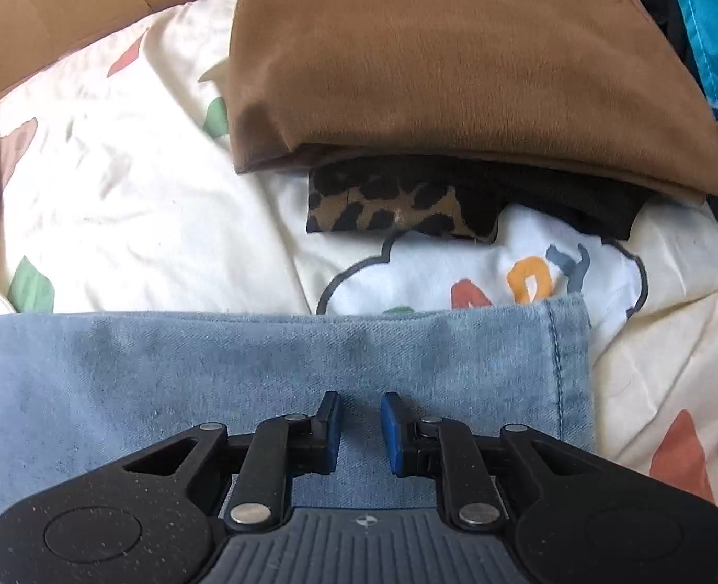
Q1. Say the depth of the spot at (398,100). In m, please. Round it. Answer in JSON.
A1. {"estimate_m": 0.14}

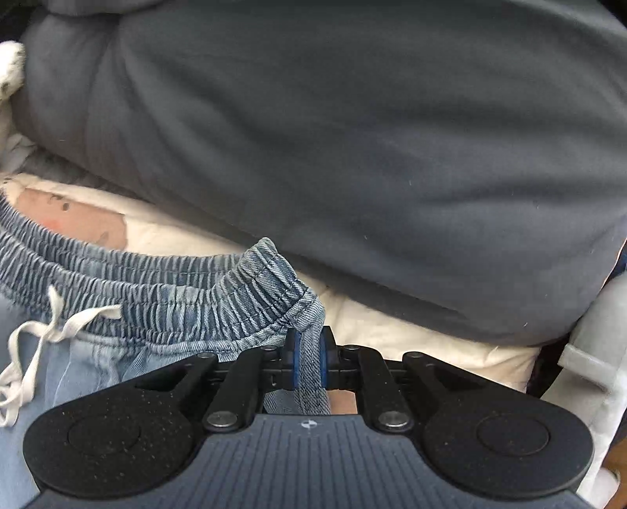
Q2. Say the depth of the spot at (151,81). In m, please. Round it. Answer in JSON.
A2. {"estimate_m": 0.16}

